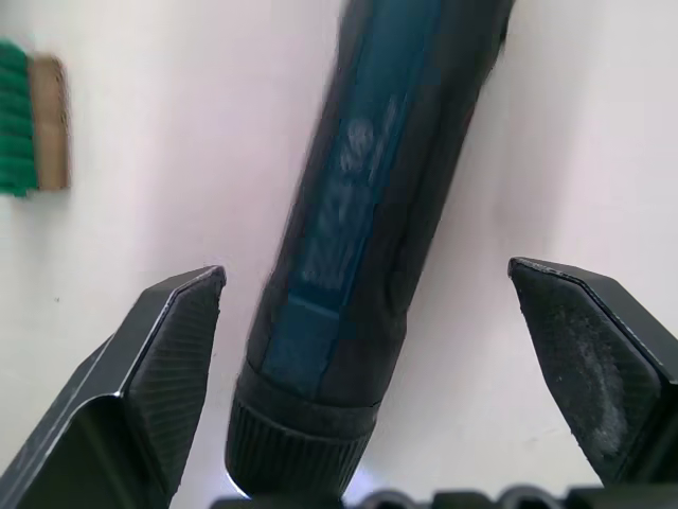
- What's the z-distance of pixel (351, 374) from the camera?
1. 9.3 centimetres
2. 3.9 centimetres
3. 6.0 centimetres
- 1. 9.3 centimetres
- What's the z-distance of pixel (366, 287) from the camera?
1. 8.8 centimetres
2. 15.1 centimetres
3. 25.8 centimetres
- 1. 8.8 centimetres
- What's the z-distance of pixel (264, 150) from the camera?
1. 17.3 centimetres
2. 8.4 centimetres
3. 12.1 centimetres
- 3. 12.1 centimetres
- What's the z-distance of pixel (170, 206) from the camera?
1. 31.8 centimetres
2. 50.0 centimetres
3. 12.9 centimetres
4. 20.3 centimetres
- 3. 12.9 centimetres
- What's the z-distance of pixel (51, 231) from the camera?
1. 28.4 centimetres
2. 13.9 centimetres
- 2. 13.9 centimetres
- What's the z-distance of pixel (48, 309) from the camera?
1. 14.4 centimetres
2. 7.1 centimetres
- 1. 14.4 centimetres
